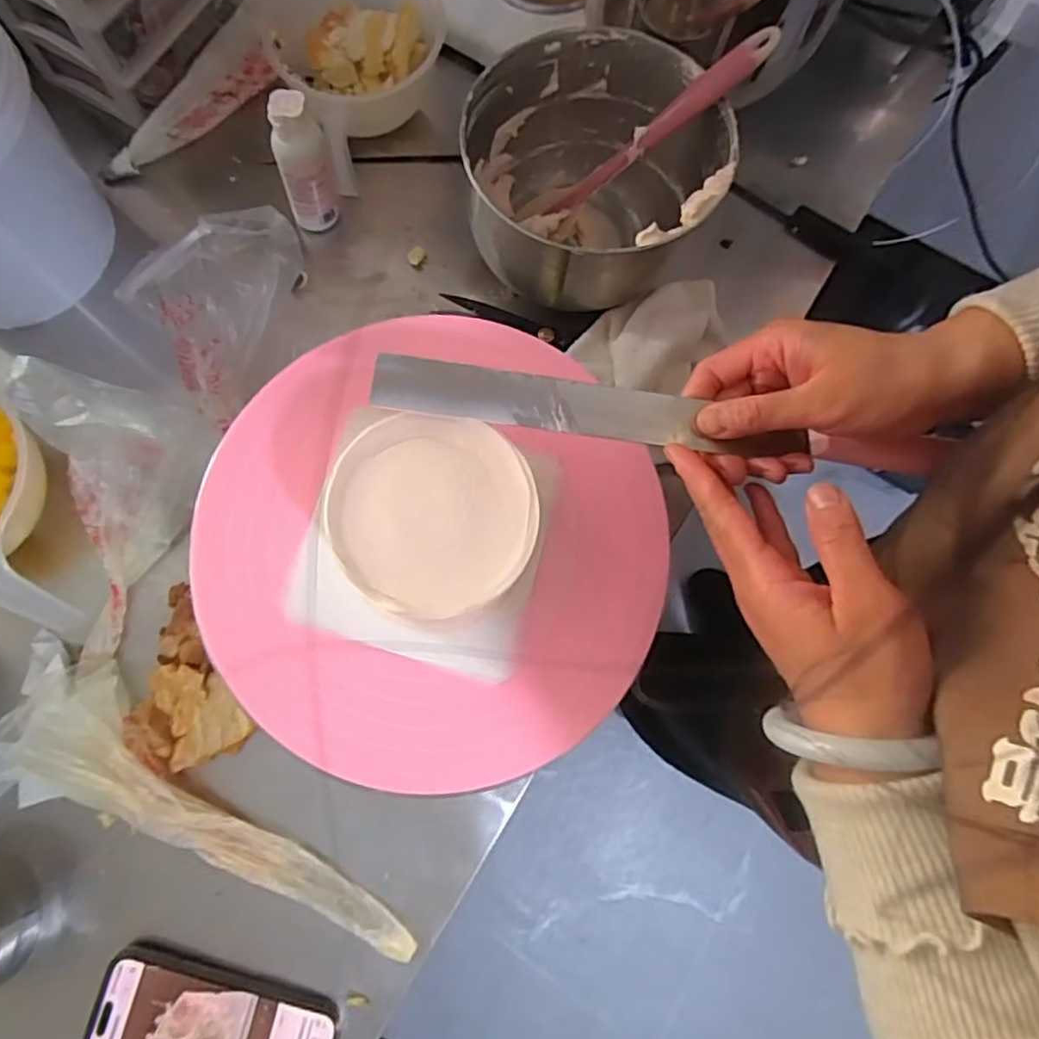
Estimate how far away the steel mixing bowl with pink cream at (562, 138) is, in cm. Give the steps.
Edge pixels: (599, 27), (599, 312)
Physical size ≈ 24.0 cm
Apparent size = 312 − 27 = 285 px
Focal length ≈ 660 px
Distance from the camera = focal length × physical size / apparent size = 660 × 24.0 / 285 = 55.6 cm
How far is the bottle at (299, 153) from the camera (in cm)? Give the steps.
Edge pixels: (284, 89), (320, 233)
Physical size ≈ 12.8 cm
Apparent size = √((320 − 284)² + (233 − 89)²) = 148 px
Distance from the camera = focal length × physical size / apparent size = 660 × 12.8 / 148 = 57.1 cm
